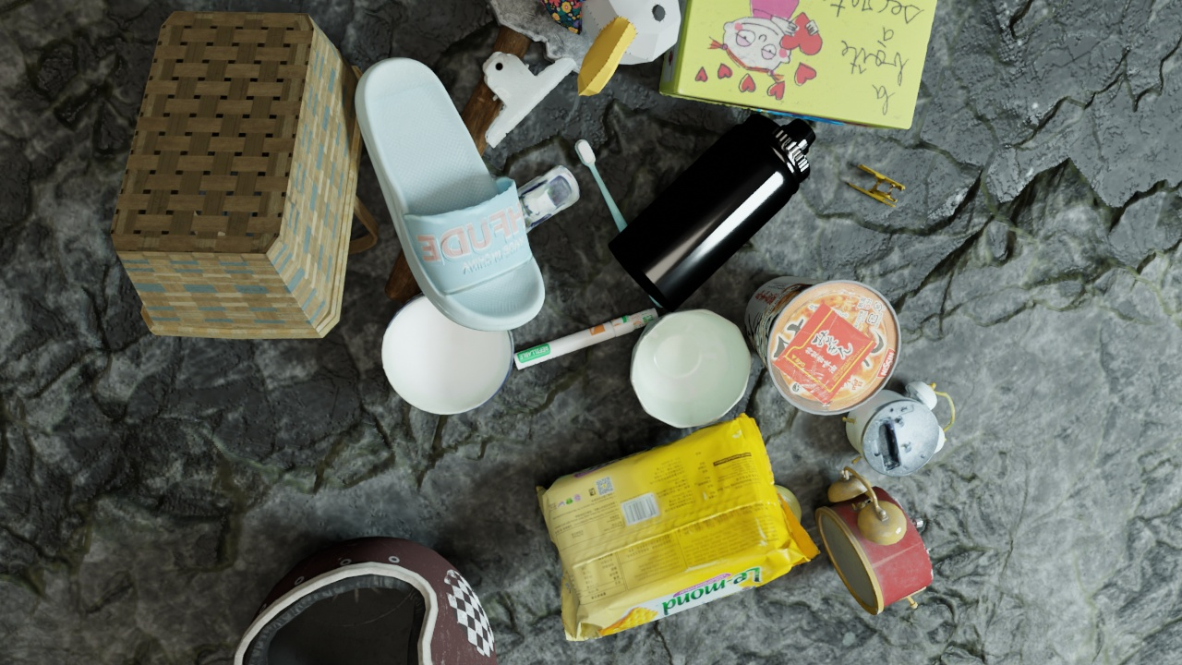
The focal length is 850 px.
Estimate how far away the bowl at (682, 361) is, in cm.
82.5
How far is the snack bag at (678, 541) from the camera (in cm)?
80.5
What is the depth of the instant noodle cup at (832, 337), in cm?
80.2
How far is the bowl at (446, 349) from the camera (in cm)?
78.7
